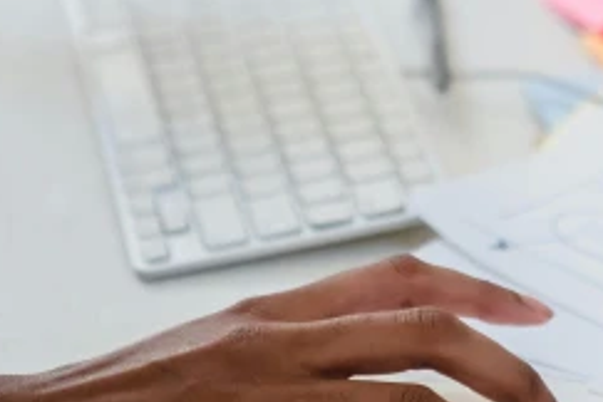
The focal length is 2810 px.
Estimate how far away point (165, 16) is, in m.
1.362
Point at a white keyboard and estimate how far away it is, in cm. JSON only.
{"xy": [244, 112], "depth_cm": 127.6}
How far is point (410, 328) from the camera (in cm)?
106.3
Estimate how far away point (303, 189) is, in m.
1.222
